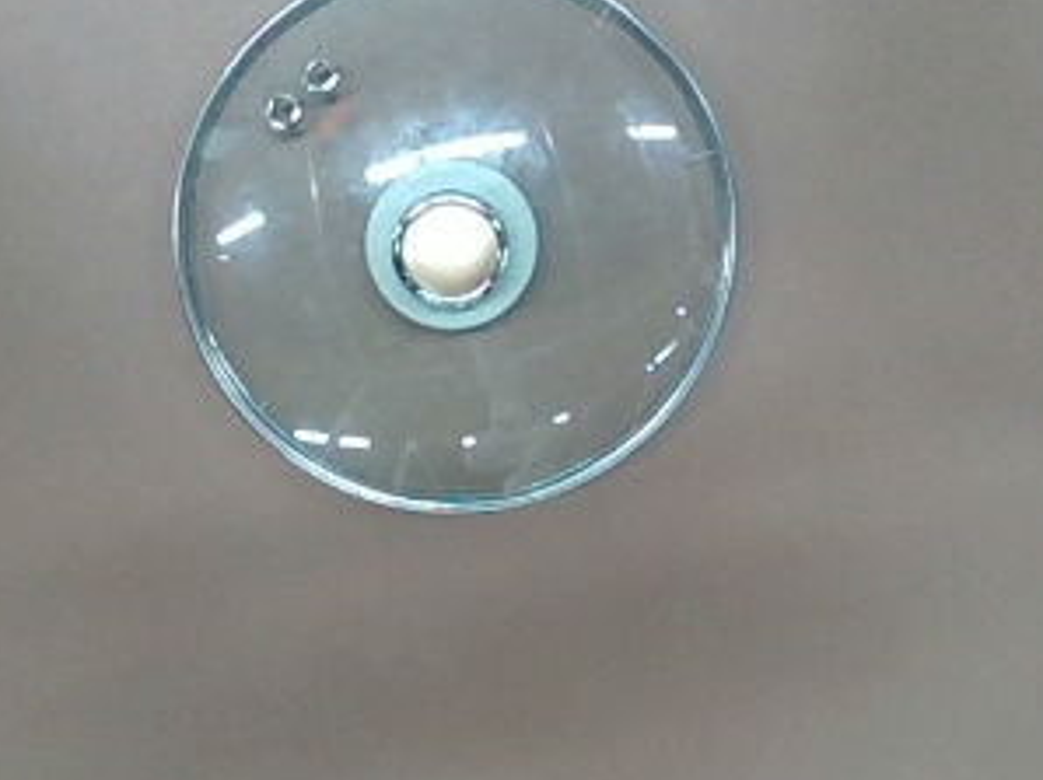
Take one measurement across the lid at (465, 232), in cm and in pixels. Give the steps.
Actual size ≈ 23.9 cm
Edge pixels: (176, 232), (733, 232)
Size in the image = 733 − 176 = 557 px
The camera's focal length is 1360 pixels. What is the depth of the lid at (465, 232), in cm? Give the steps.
Distance = focal length × actual size ÷ size in the image = 1360 × 23.9 ÷ 557 = 58.4 cm
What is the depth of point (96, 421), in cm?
59.5
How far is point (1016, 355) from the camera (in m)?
0.588
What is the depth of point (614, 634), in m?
0.607
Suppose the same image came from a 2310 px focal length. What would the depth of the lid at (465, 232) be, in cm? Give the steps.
Distance = focal length × actual size ÷ size in the image = 2310 × 23.9 ÷ 557 = 99.1 cm
